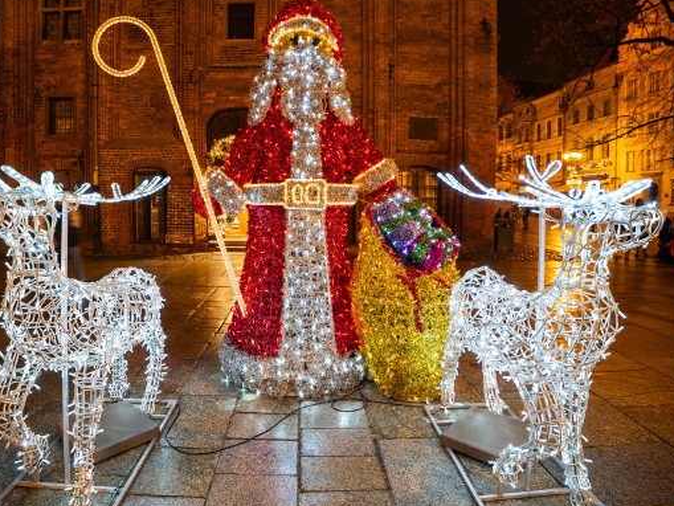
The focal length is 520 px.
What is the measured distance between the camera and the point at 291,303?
4.01 meters

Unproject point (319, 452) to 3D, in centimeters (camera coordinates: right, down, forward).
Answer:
(-12, 131, 342)

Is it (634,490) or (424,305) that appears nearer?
(634,490)

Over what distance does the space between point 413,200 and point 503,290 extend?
1241mm

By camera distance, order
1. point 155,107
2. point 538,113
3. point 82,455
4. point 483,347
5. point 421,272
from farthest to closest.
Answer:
point 538,113 → point 155,107 → point 421,272 → point 483,347 → point 82,455

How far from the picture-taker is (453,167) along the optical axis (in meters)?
15.3

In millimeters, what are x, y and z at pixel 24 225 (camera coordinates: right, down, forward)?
(-1639, -143, 2617)

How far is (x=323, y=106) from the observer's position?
4.17 metres

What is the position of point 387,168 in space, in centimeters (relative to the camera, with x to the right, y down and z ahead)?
(41, -70, 427)

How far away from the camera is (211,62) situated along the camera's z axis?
14.6 m

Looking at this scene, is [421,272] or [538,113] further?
[538,113]

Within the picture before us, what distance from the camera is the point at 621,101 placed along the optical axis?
108 feet

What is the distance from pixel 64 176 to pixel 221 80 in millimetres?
5689

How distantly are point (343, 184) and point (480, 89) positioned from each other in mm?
12638

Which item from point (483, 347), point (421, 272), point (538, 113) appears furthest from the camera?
point (538, 113)

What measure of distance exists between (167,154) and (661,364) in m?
12.8

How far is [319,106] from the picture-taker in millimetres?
4102

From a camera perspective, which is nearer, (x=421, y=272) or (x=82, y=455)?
(x=82, y=455)

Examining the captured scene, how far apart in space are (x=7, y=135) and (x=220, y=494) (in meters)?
15.8

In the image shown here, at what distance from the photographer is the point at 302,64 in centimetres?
403

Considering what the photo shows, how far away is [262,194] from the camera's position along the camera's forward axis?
4.08 meters

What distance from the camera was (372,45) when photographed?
1469 cm

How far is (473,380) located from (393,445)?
5.68ft
